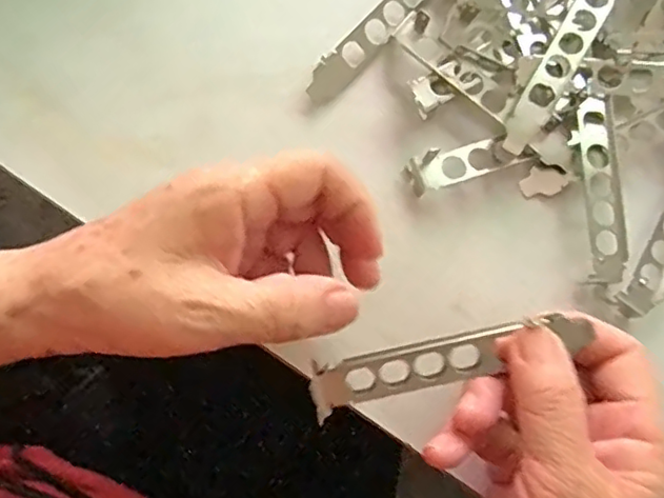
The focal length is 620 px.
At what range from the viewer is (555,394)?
0.239 meters

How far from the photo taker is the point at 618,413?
0.255m

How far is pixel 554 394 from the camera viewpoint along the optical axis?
9.43 inches

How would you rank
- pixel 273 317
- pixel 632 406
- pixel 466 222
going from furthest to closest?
pixel 466 222
pixel 632 406
pixel 273 317

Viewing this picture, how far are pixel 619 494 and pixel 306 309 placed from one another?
0.443 ft

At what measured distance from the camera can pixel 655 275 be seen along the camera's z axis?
32.0cm

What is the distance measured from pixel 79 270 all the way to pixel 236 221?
0.195 feet

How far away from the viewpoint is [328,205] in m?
0.259

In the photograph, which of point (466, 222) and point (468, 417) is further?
point (466, 222)

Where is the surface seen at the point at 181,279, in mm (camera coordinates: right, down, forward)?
(-55, 11, 222)

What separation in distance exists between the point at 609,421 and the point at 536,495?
0.167 ft

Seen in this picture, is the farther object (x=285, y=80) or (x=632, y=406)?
(x=285, y=80)

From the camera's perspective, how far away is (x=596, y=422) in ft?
0.846

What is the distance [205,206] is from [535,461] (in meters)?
0.157

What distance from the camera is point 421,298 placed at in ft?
1.056

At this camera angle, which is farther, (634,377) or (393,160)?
(393,160)

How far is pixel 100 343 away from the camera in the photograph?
8.98 inches

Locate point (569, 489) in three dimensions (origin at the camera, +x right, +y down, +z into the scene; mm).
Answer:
(86, 87, 224)

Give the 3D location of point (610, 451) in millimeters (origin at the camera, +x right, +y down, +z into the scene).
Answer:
(110, 80, 245)

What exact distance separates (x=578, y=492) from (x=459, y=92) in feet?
0.694

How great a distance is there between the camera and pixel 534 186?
338 millimetres

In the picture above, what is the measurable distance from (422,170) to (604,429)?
153mm

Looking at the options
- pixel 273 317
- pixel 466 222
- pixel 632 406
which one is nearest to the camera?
pixel 273 317
